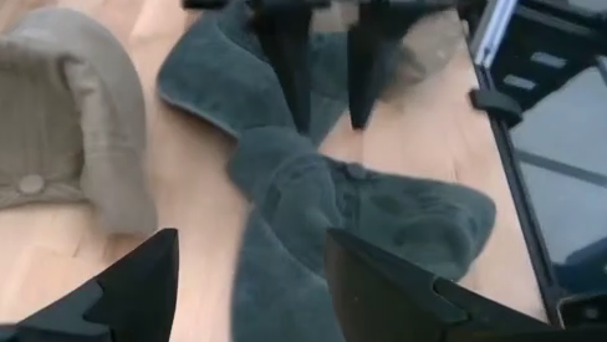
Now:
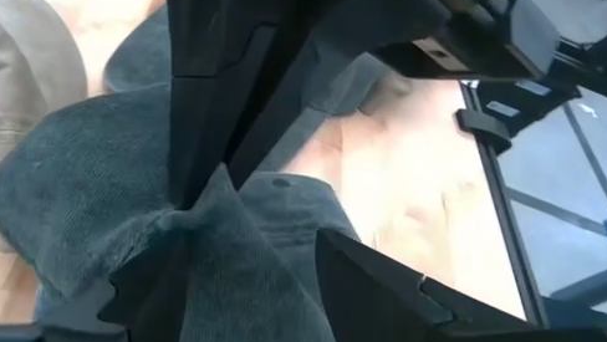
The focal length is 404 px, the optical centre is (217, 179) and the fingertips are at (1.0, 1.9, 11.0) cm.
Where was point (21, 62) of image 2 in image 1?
[103, 86]
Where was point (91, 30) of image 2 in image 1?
[140, 46]
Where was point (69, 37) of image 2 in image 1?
[126, 57]
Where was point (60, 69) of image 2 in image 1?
[124, 85]
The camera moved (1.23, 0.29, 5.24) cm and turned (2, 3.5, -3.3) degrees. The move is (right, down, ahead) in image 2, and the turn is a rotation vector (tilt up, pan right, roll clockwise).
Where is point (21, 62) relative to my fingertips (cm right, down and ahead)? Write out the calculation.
Match in image 1: (103, 86)
Lens distortion: small
Corrected for the turn = (103, 86) rotated by (-2, -3.5, 3.3) degrees = (82, 92)
Disparity in x = 82 − 21 = 61 px
Pixels from centre = 82 − 217 = -135 px
Depth = (focal length × move right − pixels from centre × move ahead) / disparity = (404 × 1.23 − (-135) × 5.24) / 61 = (496.92 − (-707.4)) / 61 = 1204.32 / 61 = 19.7 cm
Right of the camera = (x − centre x) × depth / focal length = (21 − 217) × 19.7 / 404 = -9.6 cm
Down from the camera = (y − centre y) × depth / focal length = (62 − 179) × 19.7 / 404 = -5.7 cm
Offset = (right, down, depth) − fingertips = (-9.6, -5.7, 19.7) − (1.0, 1.9, 11.0) = (-10.6, -7.6, 8.7) cm
If I closed now, would that point be between the fingertips? no
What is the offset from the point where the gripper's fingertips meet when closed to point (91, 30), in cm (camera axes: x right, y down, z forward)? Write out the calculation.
Match in image 1: (140, 46)
Lens distortion: small
Corrected for the turn = (140, 46) rotated by (-2, -3.5, 3.3) degrees = (123, 55)
Disparity in x = 123 − 91 = 32 px
Pixels from centre = 123 − 217 = -94 px
Depth = (focal length × move right − pixels from centre × move ahead) / disparity = (404 × 1.23 − (-94) × 5.24) / 32 = (496.92 − (-492.56)) / 32 = 989.48 / 32 = 30.9 cm
Right of the camera = (x − centre x) × depth / focal length = (91 − 217) × 30.9 / 404 = -9.6 cm
Down from the camera = (y − centre y) × depth / focal length = (30 − 179) × 30.9 / 404 = -11.4 cm
Offset = (right, down, depth) − fingertips = (-9.6, -11.4, 30.9) − (1.0, 1.9, 11.0) = (-10.6, -13.3, 19.9) cm
If I closed now, would that point be between the fingertips? no
